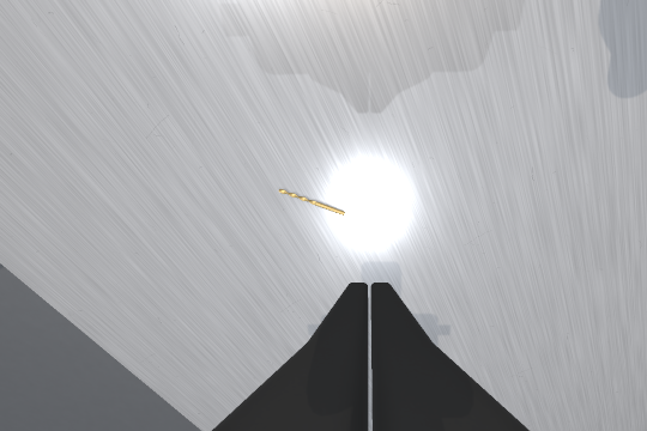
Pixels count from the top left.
<question>Find the left/right offset of the drill bit located at (x=313, y=202) relative to the tips of the gripper. [cm]</question>
<answer>Left: 4.2 cm</answer>
<question>Measure the gap from the fingertips to point (x=89, y=326). [cm]</question>
<answer>33.4 cm</answer>
<question>In the hand cam, gripper up or down to aim squarely at point (x=254, y=67)?</question>
<answer>Up</answer>
